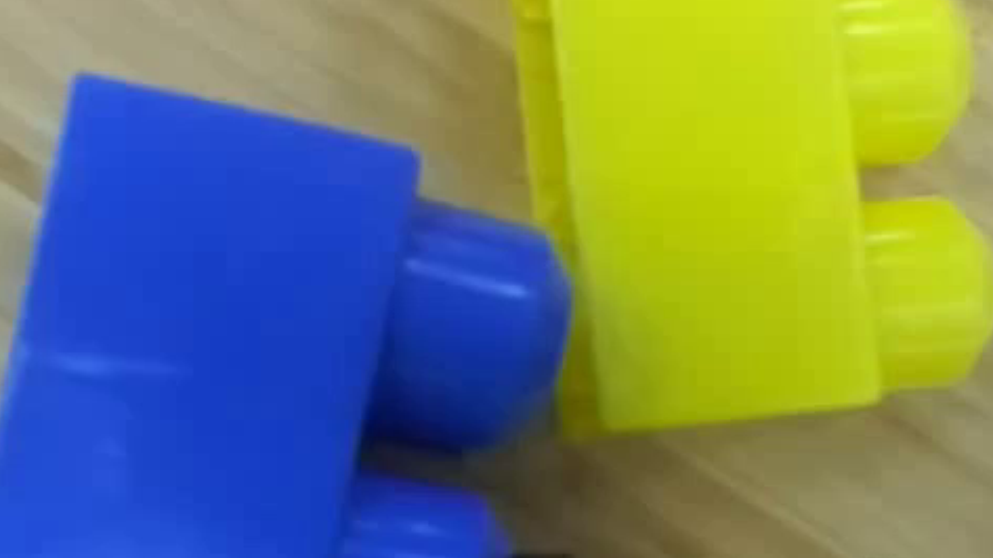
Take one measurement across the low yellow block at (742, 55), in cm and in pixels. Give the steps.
Real span: about 6.0 cm
Endpoints: (519, 81), (965, 31)
Span in pixels = sqrt((965 - 519)^2 + (81 - 31)^2) = 449 px
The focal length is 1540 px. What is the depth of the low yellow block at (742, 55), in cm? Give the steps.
Depth = focal length * real span / span in pixels = 1540 * 6.0 / 449 = 20.6 cm
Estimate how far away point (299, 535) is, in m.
0.164
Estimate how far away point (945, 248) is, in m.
0.202
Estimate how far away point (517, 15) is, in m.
0.221
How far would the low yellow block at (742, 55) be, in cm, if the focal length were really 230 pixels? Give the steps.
Depth = focal length * real span / span in pixels = 230 * 6.0 / 449 = 3.1 cm
